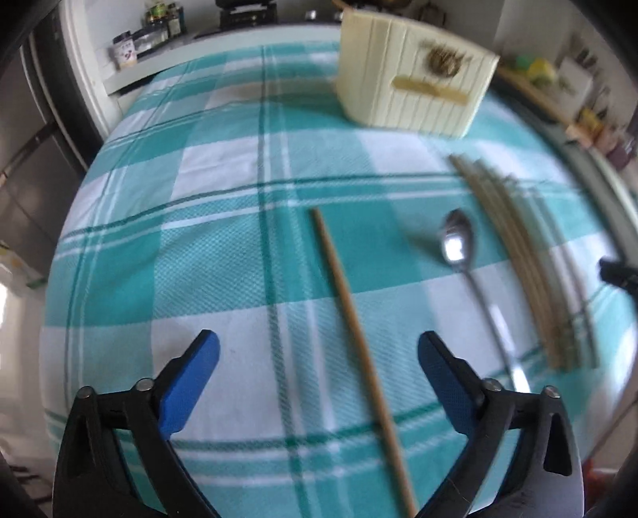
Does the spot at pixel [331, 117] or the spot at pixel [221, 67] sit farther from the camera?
spot at pixel [221, 67]
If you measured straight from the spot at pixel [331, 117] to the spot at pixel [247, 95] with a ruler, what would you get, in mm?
132
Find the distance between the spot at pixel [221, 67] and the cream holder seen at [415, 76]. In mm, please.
396
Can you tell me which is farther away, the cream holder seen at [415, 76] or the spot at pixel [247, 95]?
spot at pixel [247, 95]
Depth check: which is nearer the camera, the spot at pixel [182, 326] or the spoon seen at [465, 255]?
spot at pixel [182, 326]
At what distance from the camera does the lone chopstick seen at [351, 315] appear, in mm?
138
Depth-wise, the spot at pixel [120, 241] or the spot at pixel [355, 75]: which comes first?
spot at pixel [120, 241]
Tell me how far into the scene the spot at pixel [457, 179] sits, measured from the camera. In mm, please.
204
